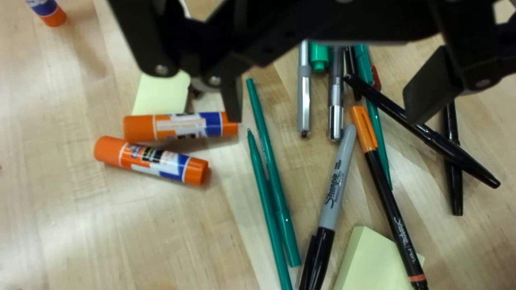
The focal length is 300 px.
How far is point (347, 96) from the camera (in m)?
0.237
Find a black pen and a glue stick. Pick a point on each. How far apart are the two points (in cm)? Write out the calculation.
Black pen: pixel (451, 152), depth ≈ 21.1 cm
Glue stick: pixel (177, 125), depth ≈ 20.7 cm
Gap in the image plane ≈ 19.5 cm
Depth gap = 21.1 - 20.7 = 0.4 cm
Total distance = sqrt(gap in the image plane^2 + depth gap^2) = sqrt(19.5^2 + 0.4^2) = 19.5 cm
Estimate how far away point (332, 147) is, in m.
0.228
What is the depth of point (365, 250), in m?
0.197
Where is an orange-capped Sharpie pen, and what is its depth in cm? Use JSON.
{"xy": [388, 197], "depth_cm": 20.6}
